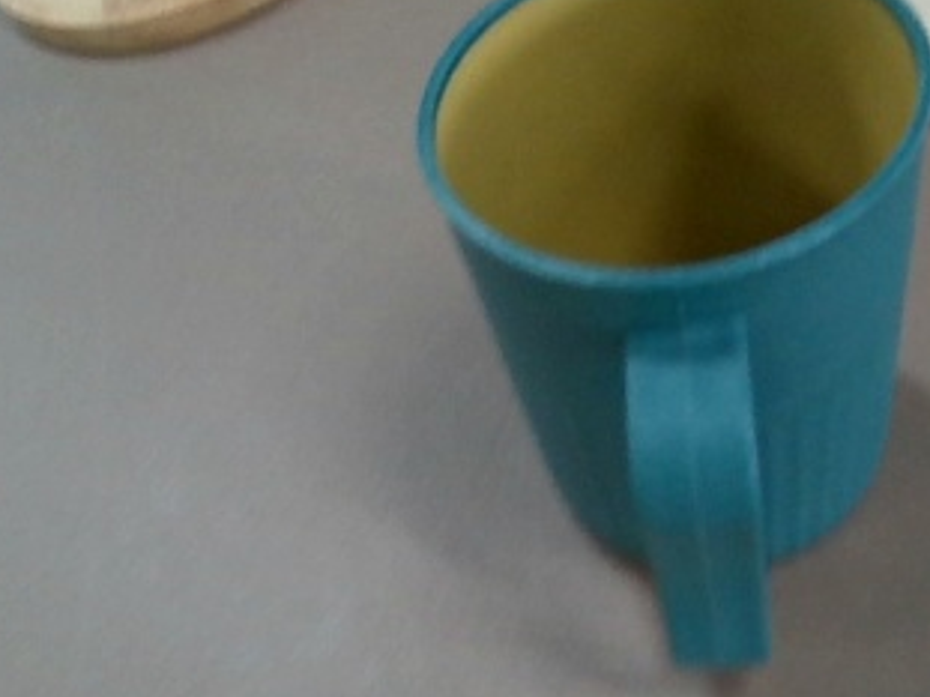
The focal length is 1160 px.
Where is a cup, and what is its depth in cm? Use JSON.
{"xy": [677, 127], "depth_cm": 23.2}
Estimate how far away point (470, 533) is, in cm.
25.7
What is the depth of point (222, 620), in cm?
25.5
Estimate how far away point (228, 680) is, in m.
0.246
